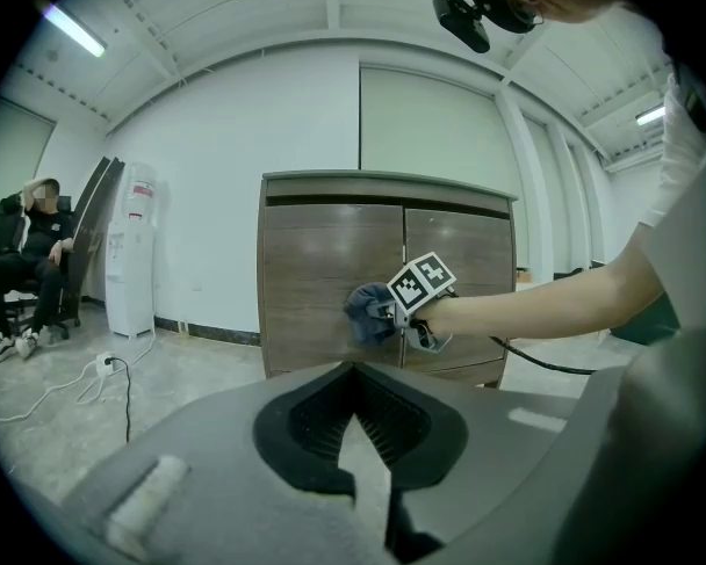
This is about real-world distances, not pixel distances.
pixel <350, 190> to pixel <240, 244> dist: 33 inches
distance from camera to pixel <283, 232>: 16 inches
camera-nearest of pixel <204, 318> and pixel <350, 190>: pixel <350, 190>
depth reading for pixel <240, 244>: 36 inches
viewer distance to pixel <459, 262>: 17 inches
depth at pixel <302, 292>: 17 inches
